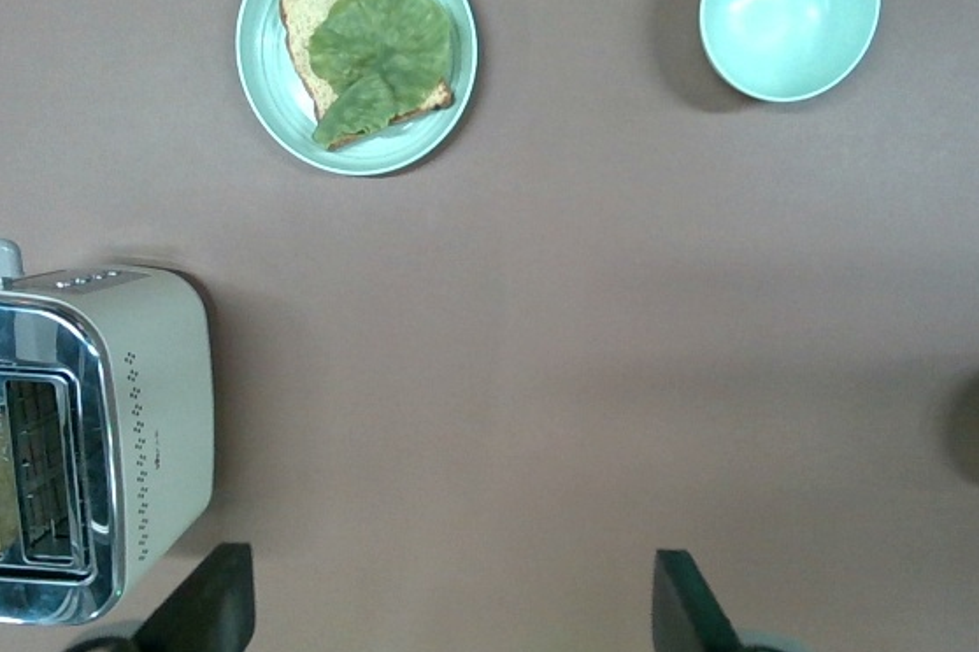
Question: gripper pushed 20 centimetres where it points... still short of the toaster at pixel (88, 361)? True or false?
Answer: True.

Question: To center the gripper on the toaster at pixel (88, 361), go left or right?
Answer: The toaster at pixel (88, 361)? left.

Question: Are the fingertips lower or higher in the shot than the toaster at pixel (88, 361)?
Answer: In the shot, the fingertips appear lower than the toaster at pixel (88, 361).

